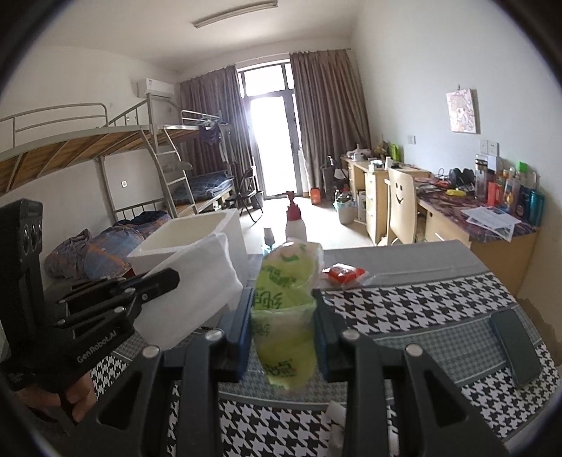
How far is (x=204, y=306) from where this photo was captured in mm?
187

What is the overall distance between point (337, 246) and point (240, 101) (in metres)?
3.015

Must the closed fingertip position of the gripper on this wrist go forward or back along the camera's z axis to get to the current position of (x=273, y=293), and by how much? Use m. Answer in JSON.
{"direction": "back", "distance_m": 0.022}

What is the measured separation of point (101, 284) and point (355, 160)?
2.792m

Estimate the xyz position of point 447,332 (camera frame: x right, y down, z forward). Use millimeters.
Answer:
(267, 149, 246)

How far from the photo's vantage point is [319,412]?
19.4cm

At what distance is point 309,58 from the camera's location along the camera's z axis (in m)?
2.731

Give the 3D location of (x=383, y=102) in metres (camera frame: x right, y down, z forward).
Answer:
(1.344, -1.806, 2.193)

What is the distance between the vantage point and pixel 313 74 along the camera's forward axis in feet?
9.379

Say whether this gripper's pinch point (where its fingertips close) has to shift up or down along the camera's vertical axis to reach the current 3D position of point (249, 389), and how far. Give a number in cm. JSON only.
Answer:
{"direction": "down", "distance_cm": 16.5}

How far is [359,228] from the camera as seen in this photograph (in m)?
2.400

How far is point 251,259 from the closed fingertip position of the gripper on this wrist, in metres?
0.443

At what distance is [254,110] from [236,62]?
1061mm

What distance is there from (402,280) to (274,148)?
12.258 ft

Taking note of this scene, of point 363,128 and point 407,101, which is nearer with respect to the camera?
point 407,101

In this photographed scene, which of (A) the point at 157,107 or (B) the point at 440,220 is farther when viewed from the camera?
(A) the point at 157,107

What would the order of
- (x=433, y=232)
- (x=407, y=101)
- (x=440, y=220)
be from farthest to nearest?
(x=407, y=101) > (x=433, y=232) > (x=440, y=220)

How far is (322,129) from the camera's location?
3273 millimetres

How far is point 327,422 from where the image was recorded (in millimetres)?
179

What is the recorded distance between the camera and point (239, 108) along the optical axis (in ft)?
10.640

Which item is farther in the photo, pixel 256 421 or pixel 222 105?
pixel 222 105

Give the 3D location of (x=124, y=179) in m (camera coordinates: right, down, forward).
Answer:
(-2.120, -0.815, 2.255)

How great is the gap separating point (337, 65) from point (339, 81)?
0.331 meters

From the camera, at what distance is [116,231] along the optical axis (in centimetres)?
122.9

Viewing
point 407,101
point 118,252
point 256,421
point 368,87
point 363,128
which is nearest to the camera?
point 256,421

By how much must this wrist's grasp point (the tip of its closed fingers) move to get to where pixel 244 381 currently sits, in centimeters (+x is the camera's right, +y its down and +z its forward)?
(-5.2, 16.0, 11.9)

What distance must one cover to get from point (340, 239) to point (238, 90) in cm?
311.6
